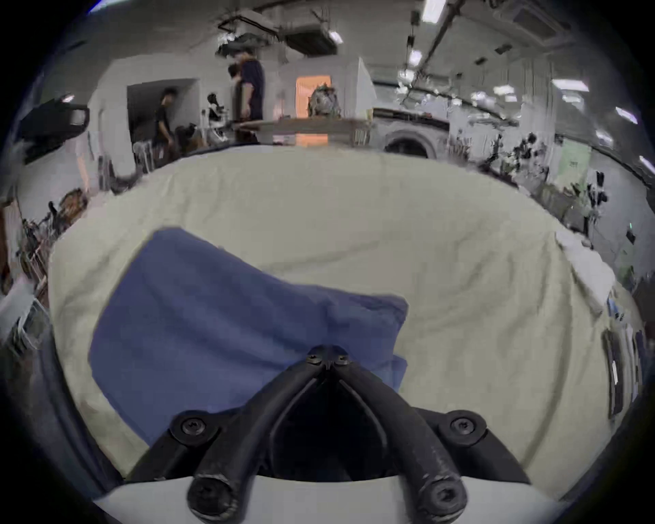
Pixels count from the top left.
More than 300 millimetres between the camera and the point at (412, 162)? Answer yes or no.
yes
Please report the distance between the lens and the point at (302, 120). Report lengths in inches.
approx. 42.4 inches
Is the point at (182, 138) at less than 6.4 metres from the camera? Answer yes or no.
yes
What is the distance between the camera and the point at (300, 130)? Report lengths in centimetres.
approx. 119.1 centimetres
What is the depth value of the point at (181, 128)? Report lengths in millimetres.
approx. 2978 millimetres
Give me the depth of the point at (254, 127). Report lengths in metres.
approx. 1.240 metres
